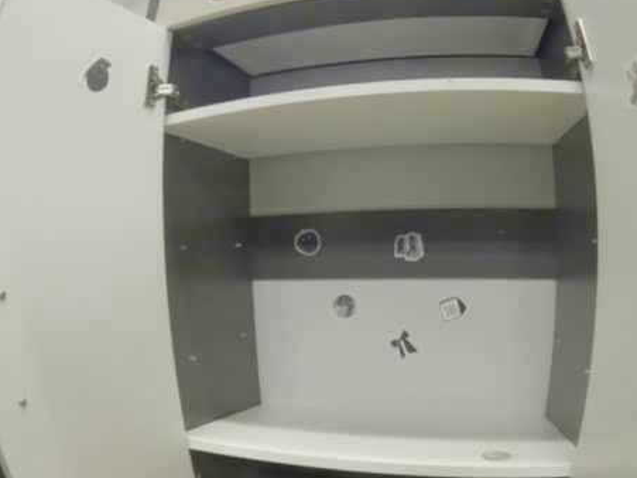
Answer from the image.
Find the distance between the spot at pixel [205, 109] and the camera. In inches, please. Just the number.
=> 19.8
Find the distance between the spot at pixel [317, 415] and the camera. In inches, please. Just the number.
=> 29.1
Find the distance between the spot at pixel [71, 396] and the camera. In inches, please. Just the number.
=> 14.5
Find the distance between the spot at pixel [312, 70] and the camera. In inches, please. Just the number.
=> 30.5
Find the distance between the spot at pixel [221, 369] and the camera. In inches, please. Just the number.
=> 26.7
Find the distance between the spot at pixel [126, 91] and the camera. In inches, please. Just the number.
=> 18.4
